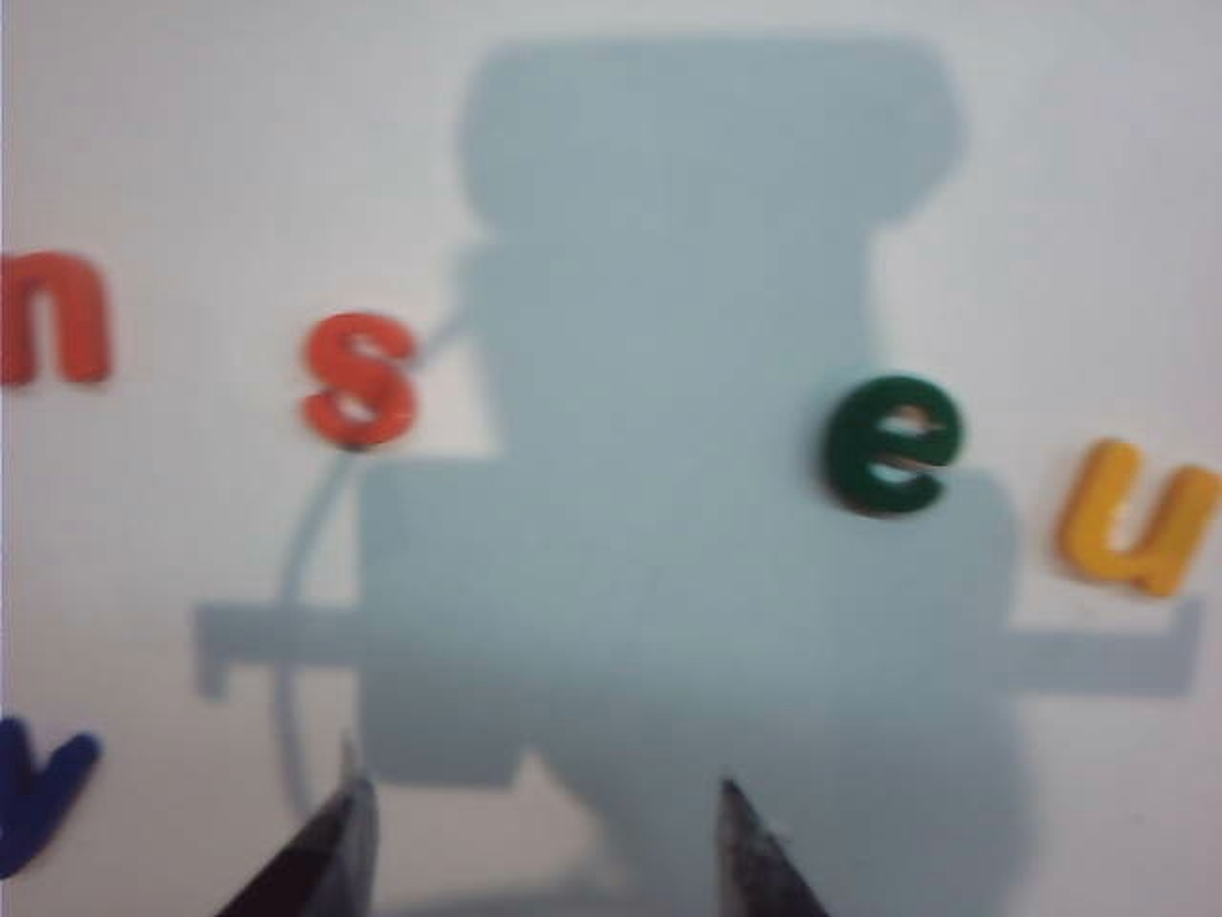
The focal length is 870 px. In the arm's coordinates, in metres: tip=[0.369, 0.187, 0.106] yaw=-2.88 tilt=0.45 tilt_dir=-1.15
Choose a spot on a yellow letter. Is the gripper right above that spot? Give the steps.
Yellow letter: at (1156, 564)
Where the gripper would land: (608, 615)
Offset right in the image ≈ 0.096 m
Offset up in the image ≈ 0.015 m
Image right, in the arm's axes = (cos(yaw), sin(yaw)) = (cos(-2.88), sin(-2.88)) = (-0.966, -0.259)
Image up, in the arm's axes = (-sin(yaw), cos(yaw)) = (0.259, -0.966)
Move = offset right × image right + offset up × image up = 0.096 × (-0.966, -0.259) + 0.015 × (0.259, -0.966) = (-0.089, -0.039) m
Goal = tip + move = (0.369, 0.187) + (-0.089, -0.039) = (0.280, 0.148) m
Length of the move = √((-0.089)² + (-0.039)²) = 0.097 m
Lined up (within 0.02 m)? 0.097 ≥ 0.02, so no
